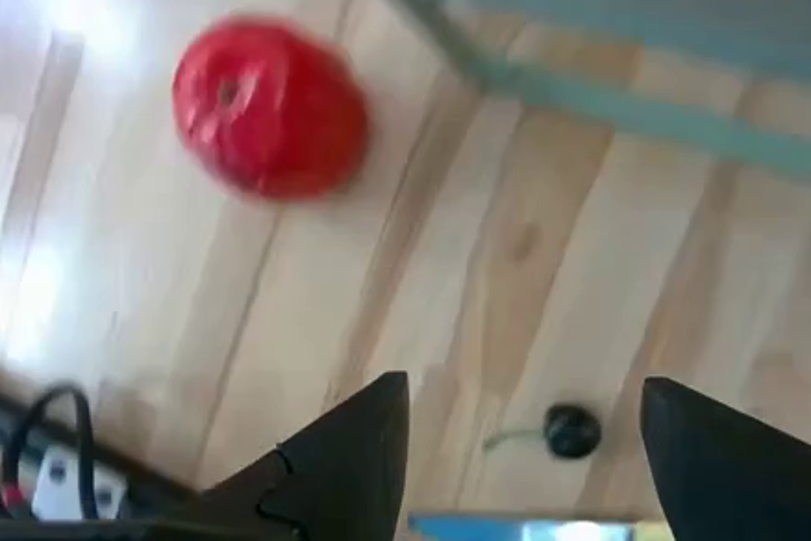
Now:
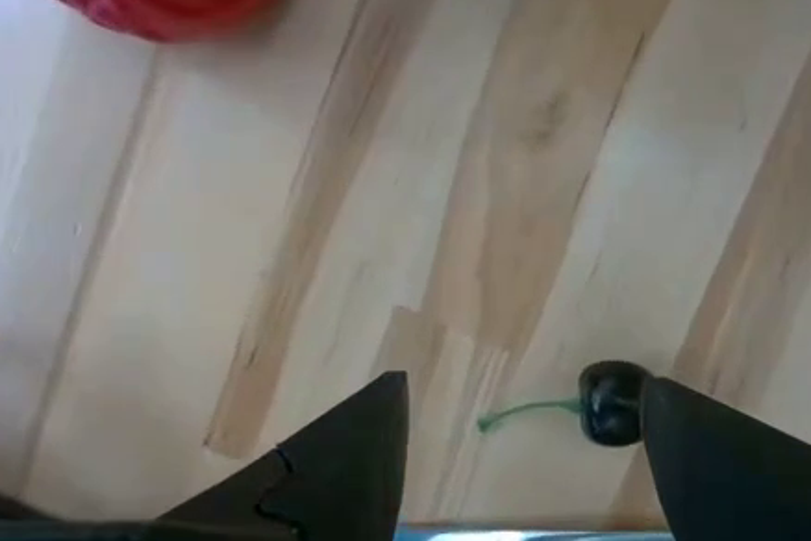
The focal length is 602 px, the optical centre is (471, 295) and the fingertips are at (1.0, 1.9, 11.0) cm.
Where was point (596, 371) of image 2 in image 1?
[555, 411]
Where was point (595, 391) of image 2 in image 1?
[553, 424]
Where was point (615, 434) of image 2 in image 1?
[566, 451]
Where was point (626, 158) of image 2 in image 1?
[579, 267]
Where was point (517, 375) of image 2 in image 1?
[508, 412]
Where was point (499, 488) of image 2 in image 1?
[497, 487]
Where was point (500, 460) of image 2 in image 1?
[498, 467]
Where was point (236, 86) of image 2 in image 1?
[326, 224]
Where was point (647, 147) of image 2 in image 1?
[592, 259]
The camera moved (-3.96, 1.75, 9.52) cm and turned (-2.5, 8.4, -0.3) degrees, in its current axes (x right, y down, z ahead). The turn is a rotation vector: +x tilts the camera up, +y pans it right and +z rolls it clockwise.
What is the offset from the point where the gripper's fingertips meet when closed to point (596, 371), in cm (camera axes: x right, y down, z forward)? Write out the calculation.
Same point in image 1: (555, 411)
Lens distortion: small
Corrected for the turn = (555, 411) rotated by (2.5, -8.4, 0.3) degrees = (465, 383)
Parallax in x = 465 - 596 = -131 px
Pixels from centre = 465 - 471 = -6 px
Depth = (focal length * move right - pixels from centre * move ahead) / parallax = (602 * (-3.96) - (-6) * 9.52) / (-131) = (-2383.92 - (-57.12)) / (-131) = -2326.8 / (-131) = 17.8 cm
Right of the camera = (x - centre x) * depth / focal length = (596 - 471) * 17.8 / 602 = 3.7 cm
Down from the camera = (y - centre y) * depth / focal length = (371 - 295) * 17.8 / 602 = 2.2 cm
Offset = (right, down, depth) - fingertips = (3.7, 2.2, 17.8) - (1.0, 1.9, 11.0) = (2.7, 0.3, 6.8) cm
Between the fingers? no
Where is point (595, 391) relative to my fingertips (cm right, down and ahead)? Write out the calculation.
Same point in image 1: (553, 424)
Lens distortion: small
Corrected for the turn = (553, 424) rotated by (2.5, -8.4, 0.3) degrees = (463, 396)
Parallax in x = 463 - 595 = -132 px
Pixels from centre = 463 - 471 = -8 px
Depth = (focal length * move right - pixels from centre * move ahead) / parallax = (602 * (-3.96) - (-8) * 9.52) / (-132) = (-2383.92 - (-76.16)) / (-132) = -2307.76 / (-132) = 17.5 cm
Right of the camera = (x - centre x) * depth / focal length = (595 - 471) * 17.5 / 602 = 3.6 cm
Down from the camera = (y - centre y) * depth / focal length = (391 - 295) * 17.5 / 602 = 2.8 cm
Offset = (right, down, depth) - fingertips = (3.6, 2.8, 17.5) - (1.0, 1.9, 11.0) = (2.6, 0.9, 6.5) cm
Between the fingers? no
